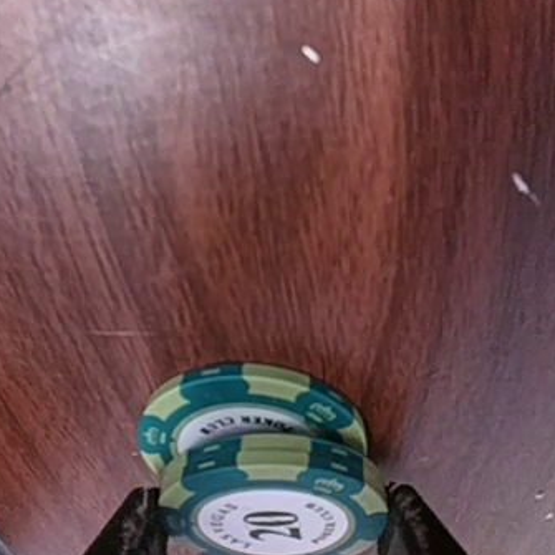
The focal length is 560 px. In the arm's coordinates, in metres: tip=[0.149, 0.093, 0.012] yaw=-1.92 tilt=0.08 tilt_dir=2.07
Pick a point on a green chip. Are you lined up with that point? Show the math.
Green chip: pixel (265, 502)
Spot straight below the gripper: (274, 514)
Gap right in the picture ≈ 0.000 m
Gap up in the picture ≈ 0.016 m
Picture right, in the arm's axes = (cos(yaw), sin(yaw)) = (cos(-1.92), sin(-1.92)) = (-0.342, -0.940)
Picture up, in the arm's axes = (-sin(yaw), cos(yaw)) = (0.940, -0.342)
Move = gap right * picture right + gap up * picture up = 0.000 * (-0.342, -0.940) + 0.016 * (0.940, -0.342) = (0.015, -0.005) m
Goal = tip + move = (0.149, 0.093) + (0.015, -0.005) = (0.164, 0.088) m
Length of the move = sqrt(0.015^2 + (-0.005)^2) = 0.016 m
Lined up (within 0.02 m)? 0.016 < 0.02, so yes
